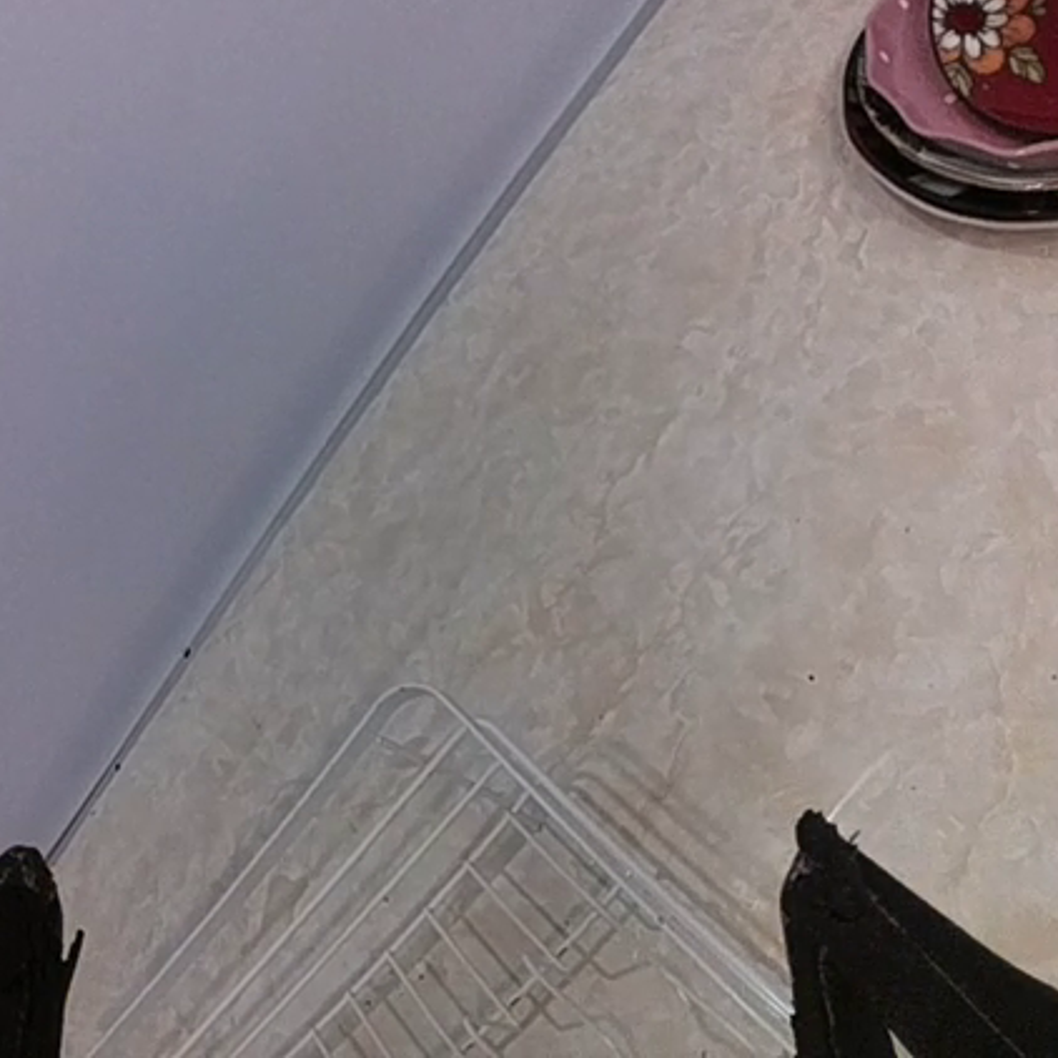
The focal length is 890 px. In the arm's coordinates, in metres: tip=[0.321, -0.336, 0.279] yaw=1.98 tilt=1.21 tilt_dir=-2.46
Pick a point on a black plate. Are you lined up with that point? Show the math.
Black plate: at (999, 206)
Where the gripper would land, going straight down: (847, 954)
Gap right in the picture ≈ 0.167 m
Gap up in the picture ≈ 0.267 m
Picture right, in the arm's axes = (cos(yaw), sin(yaw)) = (cos(1.98), sin(1.98)) = (-0.398, 0.917)
Picture up, in the arm's axes = (-sin(yaw), cos(yaw)) = (-0.917, -0.398)
Move = gap right × picture right + gap up × picture up = 0.167 × (-0.398, 0.917) + 0.267 × (-0.917, -0.398) = (-0.311, 0.047) m
Target = tip + move = (0.321, -0.336) + (-0.311, 0.047) = (0.010, -0.289) m
Length of the move = √((-0.311)² + 0.047²) = 0.315 m
Lined up (within 0.02 m)? 0.315 ≥ 0.02, so no
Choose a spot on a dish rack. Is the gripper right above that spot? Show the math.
Dish rack: at (437, 906)
Where the gripper would land, going straight down: (847, 954)
Gap right in the picture ≈ -0.185 m
Gap up in the picture ≈ 0.054 m
Picture right, in the arm's axes = (cos(yaw), sin(yaw)) = (cos(1.98), sin(1.98)) = (-0.398, 0.917)
Picture up, in the arm's axes = (-sin(yaw), cos(yaw)) = (-0.917, -0.398)
Move = gap right × picture right + gap up × picture up = -0.185 × (-0.398, 0.917) + 0.054 × (-0.917, -0.398) = (0.024, -0.191) m
Target = tip + move = (0.321, -0.336) + (0.024, -0.191) = (0.345, -0.527) m
Length of the move = √(0.024² + (-0.191)²) = 0.193 m
Lined up (within 0.02 m)? 0.193 ≥ 0.02, so no
